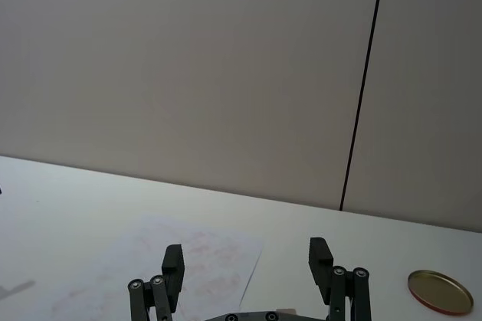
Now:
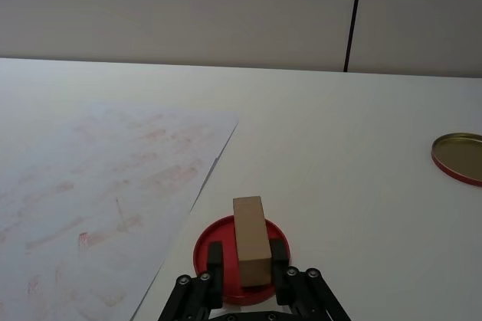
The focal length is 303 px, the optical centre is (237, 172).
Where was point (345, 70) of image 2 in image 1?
[340, 208]
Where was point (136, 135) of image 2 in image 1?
[186, 249]
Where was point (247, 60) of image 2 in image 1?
[267, 193]
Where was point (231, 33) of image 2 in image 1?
[257, 174]
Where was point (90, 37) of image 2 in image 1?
[145, 162]
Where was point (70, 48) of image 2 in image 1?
[125, 167]
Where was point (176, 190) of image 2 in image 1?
[223, 298]
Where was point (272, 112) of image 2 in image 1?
[289, 239]
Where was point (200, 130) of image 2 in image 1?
[235, 249]
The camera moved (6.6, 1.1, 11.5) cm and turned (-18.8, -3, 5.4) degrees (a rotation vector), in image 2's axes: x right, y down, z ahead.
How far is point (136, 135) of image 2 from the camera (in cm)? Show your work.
Same point in image 1: (186, 249)
Lens distortion: small
Corrected for the turn = (186, 249) rotated by (18.8, 3, -5.4) degrees = (206, 151)
Disparity in x = 206 - 136 = 70 px
Pixels from centre = 206 - 237 = -31 px
Depth = (focal length × move right - pixels from centre × move ahead) / disparity = (303 × 6.6 - (-31) × 11.5) / 70 = (1999.8 - (-356.5)) / 70 = 2356.3 / 70 = 33.7 cm
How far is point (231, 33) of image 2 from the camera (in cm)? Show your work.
Same point in image 1: (257, 174)
Lens distortion: small
Corrected for the turn = (257, 174) rotated by (18.8, 3, -5.4) degrees = (270, 68)
Disparity in x = 270 - 231 = 39 px
Pixels from centre = 270 - 237 = 33 px
Depth = (focal length × move right - pixels from centre × move ahead) / disparity = (303 × 6.6 - 33 × 11.5) / 39 = (1999.8 - 379.5) / 39 = 1620.3 / 39 = 41.5 cm
